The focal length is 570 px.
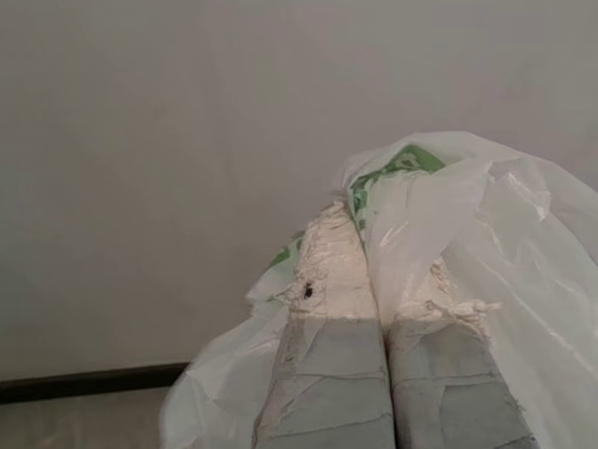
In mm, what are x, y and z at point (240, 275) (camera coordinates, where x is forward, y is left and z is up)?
(736, 74, -65)

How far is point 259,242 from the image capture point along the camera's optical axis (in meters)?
0.699

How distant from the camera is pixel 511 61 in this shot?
0.555 m

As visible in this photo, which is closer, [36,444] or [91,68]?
[91,68]

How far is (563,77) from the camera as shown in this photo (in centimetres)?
57.1

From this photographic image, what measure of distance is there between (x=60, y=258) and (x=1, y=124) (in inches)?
7.37

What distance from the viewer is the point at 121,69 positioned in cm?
53.3

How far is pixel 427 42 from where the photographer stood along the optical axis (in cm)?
53.6

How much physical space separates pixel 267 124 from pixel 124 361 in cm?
46.3

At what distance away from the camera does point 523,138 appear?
0.617 metres

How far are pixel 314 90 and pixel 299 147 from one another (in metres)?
0.068

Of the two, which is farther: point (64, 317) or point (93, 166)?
point (64, 317)

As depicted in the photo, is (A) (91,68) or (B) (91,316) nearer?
(A) (91,68)

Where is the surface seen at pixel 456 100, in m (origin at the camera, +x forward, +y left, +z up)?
(0.580, -0.158, 0.124)

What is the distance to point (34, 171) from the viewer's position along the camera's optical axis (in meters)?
0.602

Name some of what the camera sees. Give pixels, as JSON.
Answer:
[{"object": "trash bag", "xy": [532, 357]}]

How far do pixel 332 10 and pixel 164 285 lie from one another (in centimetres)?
40.3

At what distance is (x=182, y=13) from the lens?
504mm
